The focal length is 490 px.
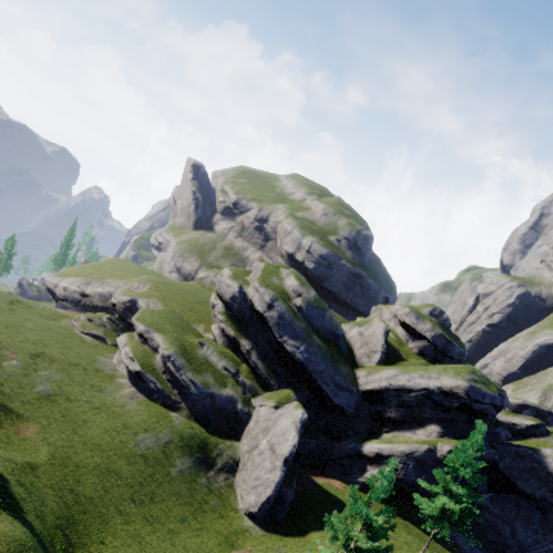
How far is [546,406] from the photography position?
48.8 meters

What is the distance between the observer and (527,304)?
258 ft

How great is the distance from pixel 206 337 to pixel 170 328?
11.8 feet

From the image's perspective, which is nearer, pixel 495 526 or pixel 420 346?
pixel 495 526

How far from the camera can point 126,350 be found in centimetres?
4463

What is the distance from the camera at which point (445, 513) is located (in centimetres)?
3484

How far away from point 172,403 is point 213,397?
372 cm

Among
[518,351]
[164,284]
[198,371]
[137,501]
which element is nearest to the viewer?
[137,501]

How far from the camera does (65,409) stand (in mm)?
36710

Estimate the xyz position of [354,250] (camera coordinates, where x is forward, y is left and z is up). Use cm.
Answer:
(7435, -1127, 367)

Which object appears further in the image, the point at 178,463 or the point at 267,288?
the point at 267,288

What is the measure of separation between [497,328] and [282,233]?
3626 centimetres

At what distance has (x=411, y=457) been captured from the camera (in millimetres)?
40868

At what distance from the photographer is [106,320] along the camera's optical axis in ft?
177

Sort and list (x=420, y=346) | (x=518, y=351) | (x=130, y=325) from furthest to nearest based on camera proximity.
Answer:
(x=518, y=351), (x=130, y=325), (x=420, y=346)

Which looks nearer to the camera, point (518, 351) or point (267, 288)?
point (267, 288)

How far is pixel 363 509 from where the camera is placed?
24200 millimetres

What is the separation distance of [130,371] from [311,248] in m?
34.2

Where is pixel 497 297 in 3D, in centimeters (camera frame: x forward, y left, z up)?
(8020, -3414, -361)

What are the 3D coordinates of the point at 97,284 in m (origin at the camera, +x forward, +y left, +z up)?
(59.91, 22.73, -1.11)

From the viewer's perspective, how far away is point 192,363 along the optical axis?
44.5 metres

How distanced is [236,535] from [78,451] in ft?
41.9

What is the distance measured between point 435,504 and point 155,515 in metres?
19.3
